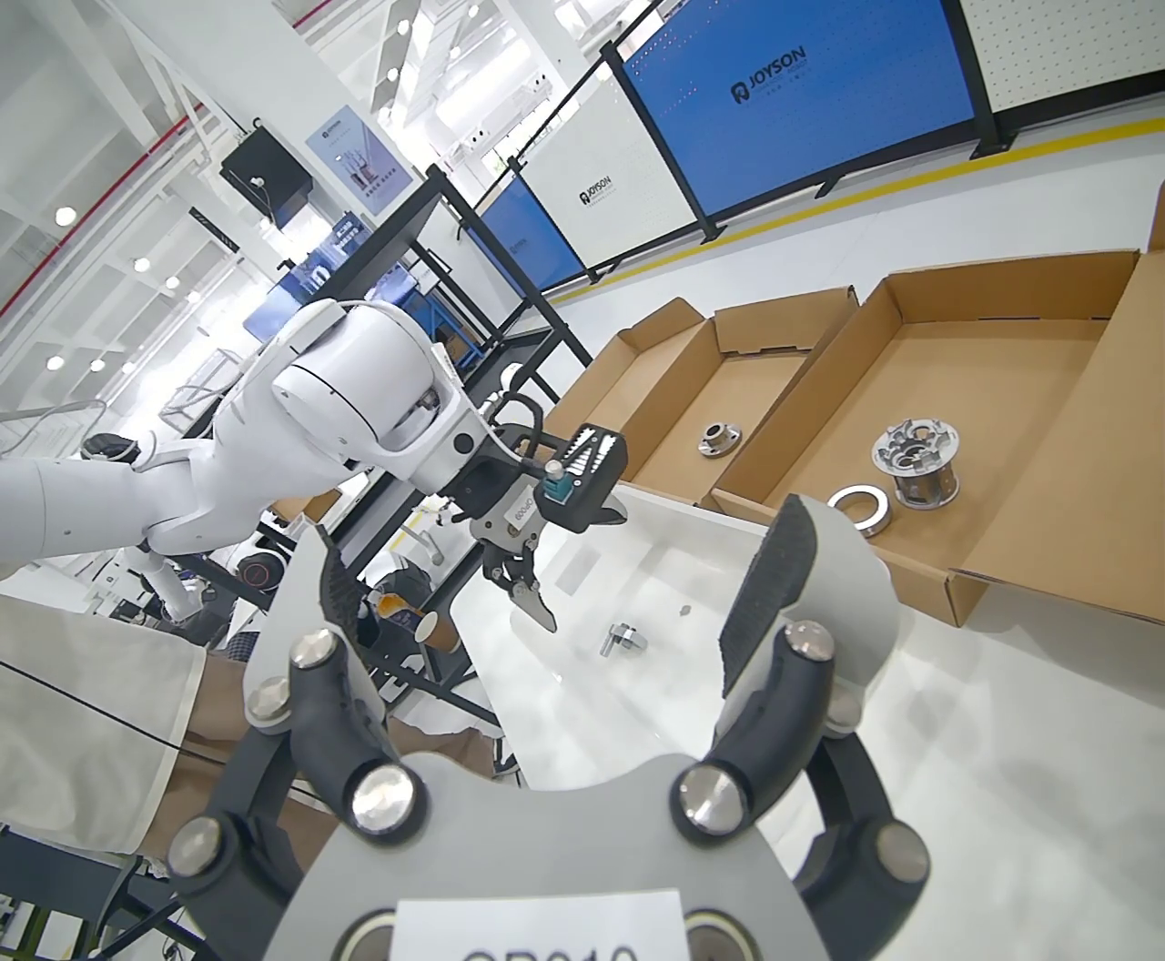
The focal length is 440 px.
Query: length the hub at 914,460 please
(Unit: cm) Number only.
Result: 7.4
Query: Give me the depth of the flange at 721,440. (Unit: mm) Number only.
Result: 551
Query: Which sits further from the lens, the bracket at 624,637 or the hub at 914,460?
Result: bracket
